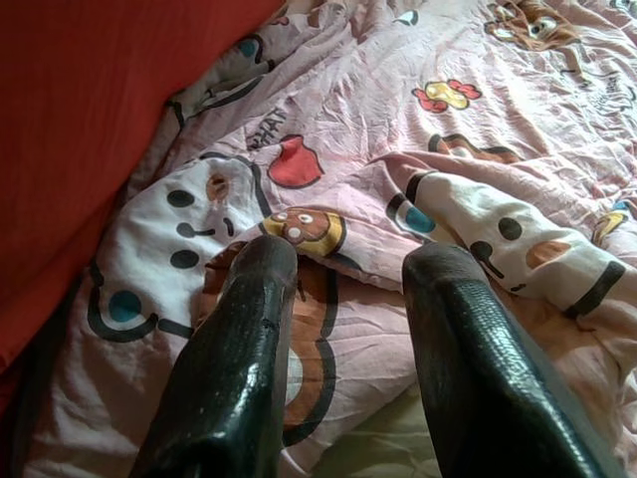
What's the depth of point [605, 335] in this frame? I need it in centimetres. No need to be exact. Around 27 centimetres
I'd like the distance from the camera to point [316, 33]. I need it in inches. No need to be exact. Around 25 inches
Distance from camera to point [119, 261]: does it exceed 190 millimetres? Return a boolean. True
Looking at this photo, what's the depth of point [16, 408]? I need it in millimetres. Around 328 millimetres
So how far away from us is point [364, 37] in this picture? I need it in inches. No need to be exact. Around 25 inches
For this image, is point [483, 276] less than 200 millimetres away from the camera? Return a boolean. True
